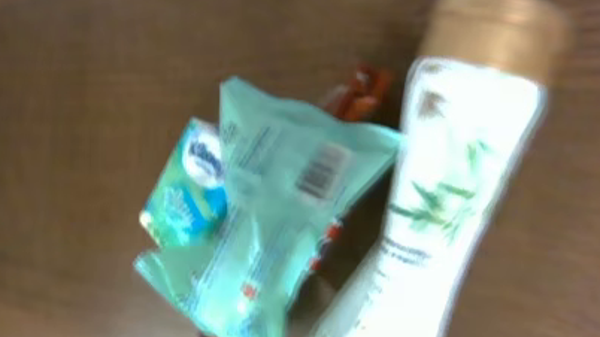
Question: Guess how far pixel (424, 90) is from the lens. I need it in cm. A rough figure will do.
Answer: Approximately 18 centimetres.

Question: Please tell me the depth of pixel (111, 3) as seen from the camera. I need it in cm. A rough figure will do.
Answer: It's roughly 37 centimetres from the lens.

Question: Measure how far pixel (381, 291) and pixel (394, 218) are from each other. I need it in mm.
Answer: I'd say 28 millimetres.

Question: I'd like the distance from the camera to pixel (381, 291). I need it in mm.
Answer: Around 182 millimetres.

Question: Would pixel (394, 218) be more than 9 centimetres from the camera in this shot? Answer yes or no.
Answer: yes

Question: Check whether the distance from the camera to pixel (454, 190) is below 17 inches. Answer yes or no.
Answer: yes

